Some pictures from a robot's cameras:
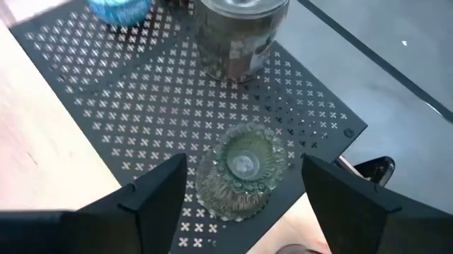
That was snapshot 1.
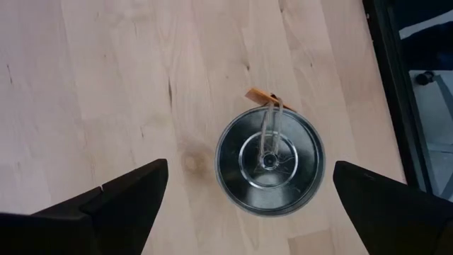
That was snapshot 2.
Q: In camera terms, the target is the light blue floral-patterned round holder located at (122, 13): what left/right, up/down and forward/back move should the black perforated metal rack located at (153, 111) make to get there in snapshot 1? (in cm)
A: Left: 3 centimetres; up: 10 centimetres; forward: 1 centimetre.
